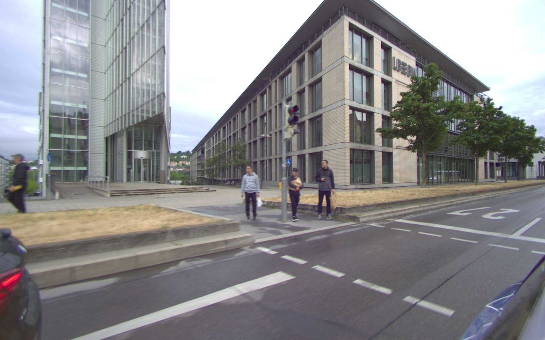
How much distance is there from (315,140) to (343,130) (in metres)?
5.73

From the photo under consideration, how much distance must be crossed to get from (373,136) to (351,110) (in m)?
3.29

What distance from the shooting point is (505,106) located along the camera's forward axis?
30662mm

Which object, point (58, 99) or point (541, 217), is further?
point (58, 99)

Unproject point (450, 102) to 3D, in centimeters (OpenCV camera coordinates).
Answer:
(1373, -470, 2123)

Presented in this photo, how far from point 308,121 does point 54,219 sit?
2686 cm

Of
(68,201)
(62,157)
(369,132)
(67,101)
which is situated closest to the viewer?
(68,201)

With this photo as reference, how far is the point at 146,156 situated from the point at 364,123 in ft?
81.1

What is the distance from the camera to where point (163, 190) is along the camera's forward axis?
69.2ft

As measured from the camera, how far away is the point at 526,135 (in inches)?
1537

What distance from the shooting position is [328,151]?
26949 millimetres

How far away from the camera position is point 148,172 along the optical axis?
34.9m

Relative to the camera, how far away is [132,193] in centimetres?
1949

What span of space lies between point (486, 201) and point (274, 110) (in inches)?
1172

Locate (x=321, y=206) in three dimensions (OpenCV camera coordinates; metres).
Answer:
(1.64, 1.21, 8.85)

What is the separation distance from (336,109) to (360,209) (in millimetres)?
18016

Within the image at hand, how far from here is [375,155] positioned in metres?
27.5

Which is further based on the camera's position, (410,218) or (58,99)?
(58,99)

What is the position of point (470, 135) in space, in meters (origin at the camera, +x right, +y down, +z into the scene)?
(22.26, -3.40, 31.15)

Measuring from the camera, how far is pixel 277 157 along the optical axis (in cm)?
3987

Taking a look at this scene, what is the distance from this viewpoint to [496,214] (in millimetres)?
10252

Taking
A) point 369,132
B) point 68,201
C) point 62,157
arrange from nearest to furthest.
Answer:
point 68,201 < point 369,132 < point 62,157

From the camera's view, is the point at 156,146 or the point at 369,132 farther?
the point at 156,146
